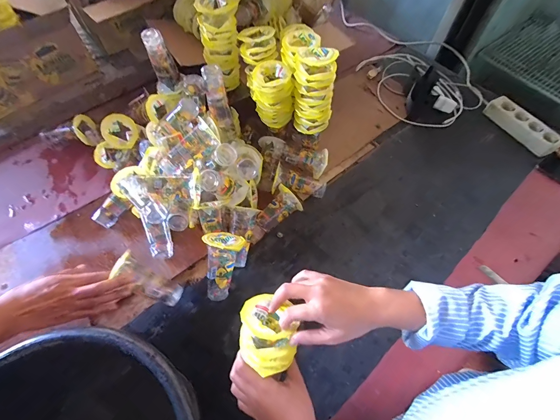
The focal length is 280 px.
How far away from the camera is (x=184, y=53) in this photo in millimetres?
759

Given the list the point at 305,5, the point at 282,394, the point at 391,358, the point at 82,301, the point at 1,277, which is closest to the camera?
the point at 282,394

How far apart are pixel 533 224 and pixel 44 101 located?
126.7 cm

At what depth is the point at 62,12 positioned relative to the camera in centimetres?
70.0

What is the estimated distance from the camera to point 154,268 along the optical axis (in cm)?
57.6

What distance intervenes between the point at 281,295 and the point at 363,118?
65.1 centimetres

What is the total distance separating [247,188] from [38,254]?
47.1 cm

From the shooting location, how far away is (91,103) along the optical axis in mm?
801

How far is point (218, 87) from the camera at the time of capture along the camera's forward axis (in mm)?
584

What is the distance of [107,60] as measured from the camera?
2.807ft

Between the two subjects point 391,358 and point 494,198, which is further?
point 494,198

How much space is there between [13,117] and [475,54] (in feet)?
5.27

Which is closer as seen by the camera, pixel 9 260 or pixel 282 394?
pixel 282 394

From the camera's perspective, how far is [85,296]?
43.9 centimetres

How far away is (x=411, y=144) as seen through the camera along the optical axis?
0.77m

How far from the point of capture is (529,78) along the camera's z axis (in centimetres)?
103.1

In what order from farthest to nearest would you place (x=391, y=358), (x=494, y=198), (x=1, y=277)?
(x=494, y=198) > (x=1, y=277) > (x=391, y=358)

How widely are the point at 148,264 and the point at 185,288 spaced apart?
94mm

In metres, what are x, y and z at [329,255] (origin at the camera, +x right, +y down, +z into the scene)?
(0.108, 0.098, 0.609)

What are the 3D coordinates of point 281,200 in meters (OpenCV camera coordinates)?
(0.003, -0.022, 0.648)

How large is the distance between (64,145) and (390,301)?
2.810 feet

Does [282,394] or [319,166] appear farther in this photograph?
[319,166]

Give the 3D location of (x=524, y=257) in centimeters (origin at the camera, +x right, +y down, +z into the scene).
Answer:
(52.4, 10.3, 60.0)
